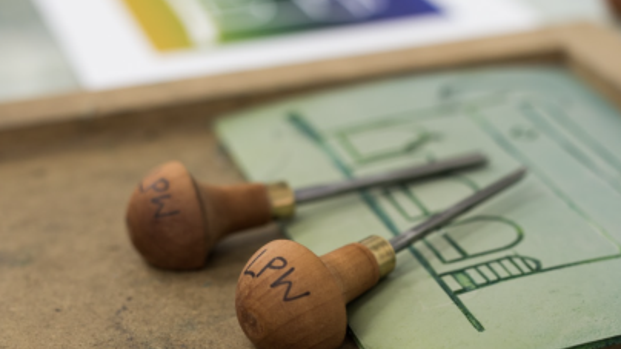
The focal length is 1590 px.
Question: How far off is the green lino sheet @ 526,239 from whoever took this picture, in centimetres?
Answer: The camera is 47.8 cm from the green lino sheet @ 526,239.

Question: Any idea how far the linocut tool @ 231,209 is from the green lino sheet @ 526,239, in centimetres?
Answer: Just about 9.0 cm.

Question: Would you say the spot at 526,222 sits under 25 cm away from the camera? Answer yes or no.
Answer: No.

